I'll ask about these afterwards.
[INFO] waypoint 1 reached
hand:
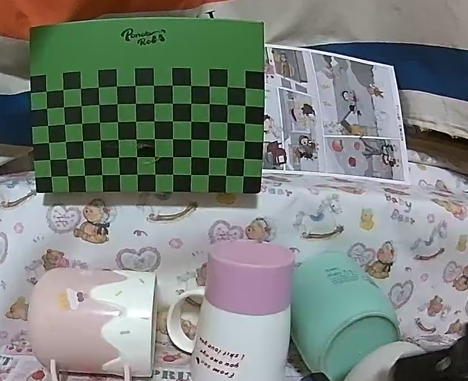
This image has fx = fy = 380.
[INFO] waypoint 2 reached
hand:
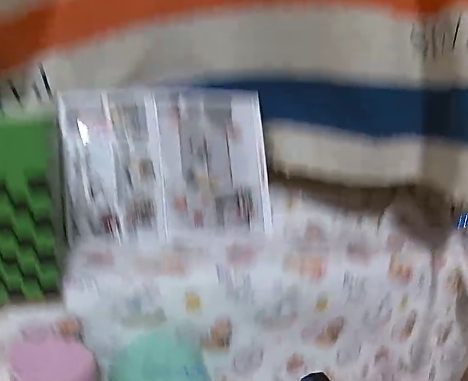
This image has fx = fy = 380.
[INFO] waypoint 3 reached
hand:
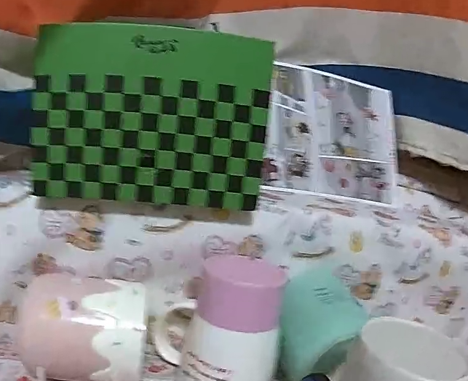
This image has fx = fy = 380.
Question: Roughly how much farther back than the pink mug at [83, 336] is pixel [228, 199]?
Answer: 2.6 in

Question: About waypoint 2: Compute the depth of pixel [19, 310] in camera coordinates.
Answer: 9.8 in

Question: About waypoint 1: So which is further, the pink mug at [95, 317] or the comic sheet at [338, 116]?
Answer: the comic sheet

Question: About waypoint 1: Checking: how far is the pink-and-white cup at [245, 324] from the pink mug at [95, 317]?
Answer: 4.0 in

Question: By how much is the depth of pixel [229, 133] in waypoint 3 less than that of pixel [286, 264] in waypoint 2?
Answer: 2.4 in

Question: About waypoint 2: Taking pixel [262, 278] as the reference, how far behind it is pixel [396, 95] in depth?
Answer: 2.4 in

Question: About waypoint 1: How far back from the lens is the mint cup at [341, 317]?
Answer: 10.1 in

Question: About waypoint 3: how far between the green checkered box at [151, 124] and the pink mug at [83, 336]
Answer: 6.1 in

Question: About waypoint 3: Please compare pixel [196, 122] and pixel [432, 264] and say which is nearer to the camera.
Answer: pixel [196, 122]

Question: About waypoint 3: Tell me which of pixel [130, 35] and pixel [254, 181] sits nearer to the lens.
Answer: pixel [130, 35]

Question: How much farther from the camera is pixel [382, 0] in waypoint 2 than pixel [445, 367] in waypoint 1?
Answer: 8.2 in

